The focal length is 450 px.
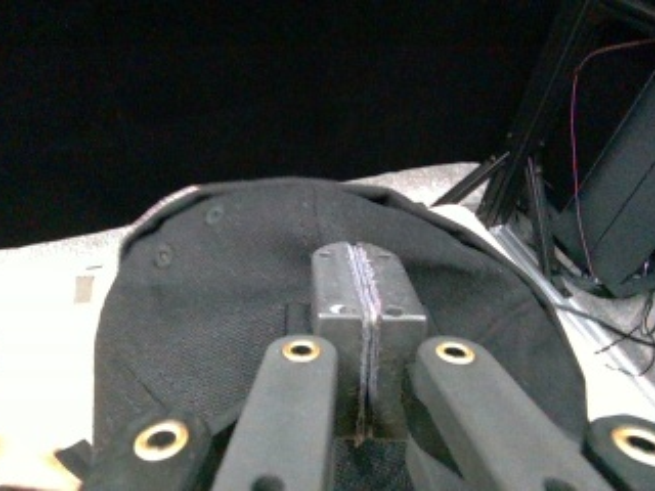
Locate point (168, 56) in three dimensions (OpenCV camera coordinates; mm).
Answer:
(-347, -414, 954)

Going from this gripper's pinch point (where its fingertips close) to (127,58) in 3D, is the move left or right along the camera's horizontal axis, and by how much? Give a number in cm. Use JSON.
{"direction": "left", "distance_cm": 43.1}

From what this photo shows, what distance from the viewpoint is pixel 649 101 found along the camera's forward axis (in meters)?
1.094

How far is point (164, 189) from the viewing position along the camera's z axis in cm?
119.8

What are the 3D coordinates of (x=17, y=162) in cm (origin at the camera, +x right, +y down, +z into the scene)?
(-73.4, -19.6, 101.2)

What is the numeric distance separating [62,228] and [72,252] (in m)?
0.146

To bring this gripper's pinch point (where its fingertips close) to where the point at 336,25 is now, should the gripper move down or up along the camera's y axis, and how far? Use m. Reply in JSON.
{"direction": "up", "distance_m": 0.515}

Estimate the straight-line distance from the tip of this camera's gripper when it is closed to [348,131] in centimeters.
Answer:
119.1

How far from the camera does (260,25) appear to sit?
3.187ft

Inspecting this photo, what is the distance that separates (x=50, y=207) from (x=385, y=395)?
128.5cm

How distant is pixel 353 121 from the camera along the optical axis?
123.4 centimetres

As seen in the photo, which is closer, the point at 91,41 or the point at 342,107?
the point at 91,41

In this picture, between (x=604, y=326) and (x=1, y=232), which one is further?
(x=604, y=326)

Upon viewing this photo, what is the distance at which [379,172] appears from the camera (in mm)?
1408

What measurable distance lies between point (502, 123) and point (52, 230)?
1.363m

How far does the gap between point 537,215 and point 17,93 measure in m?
1.407

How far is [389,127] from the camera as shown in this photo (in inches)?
50.82

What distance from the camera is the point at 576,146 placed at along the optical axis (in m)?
1.284

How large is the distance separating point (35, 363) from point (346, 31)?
93.6cm

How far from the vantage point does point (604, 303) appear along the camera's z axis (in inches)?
53.57

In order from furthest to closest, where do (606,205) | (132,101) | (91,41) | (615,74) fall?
(606,205) → (615,74) → (132,101) → (91,41)

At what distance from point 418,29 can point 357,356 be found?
117.4 centimetres

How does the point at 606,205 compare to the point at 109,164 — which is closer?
the point at 109,164

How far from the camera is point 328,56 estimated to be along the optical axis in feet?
3.524

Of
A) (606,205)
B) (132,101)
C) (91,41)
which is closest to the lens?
(91,41)

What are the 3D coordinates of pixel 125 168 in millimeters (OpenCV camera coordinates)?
(-516, -196, 1111)

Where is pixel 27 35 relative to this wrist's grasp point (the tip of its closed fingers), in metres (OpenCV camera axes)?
(-0.593, -0.419, 0.727)
